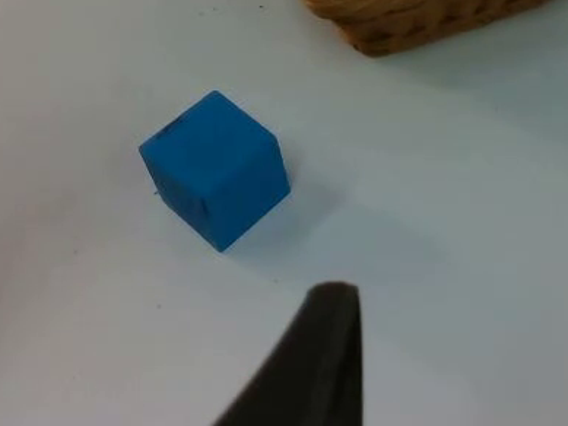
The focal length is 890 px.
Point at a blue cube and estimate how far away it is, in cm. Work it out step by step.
Pixel: (213, 162)
Opposite edges: (176, 120), (262, 217)
Size in pixels = sqrt((262 - 176)^2 + (217 - 120)^2) = 130 px
Real size: about 6.6 cm
Depth = focal length * real size / size in pixels = 890 * 6.6 / 130 = 45.2 cm
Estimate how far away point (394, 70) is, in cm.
52.2
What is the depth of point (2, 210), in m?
0.476
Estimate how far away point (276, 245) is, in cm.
45.0
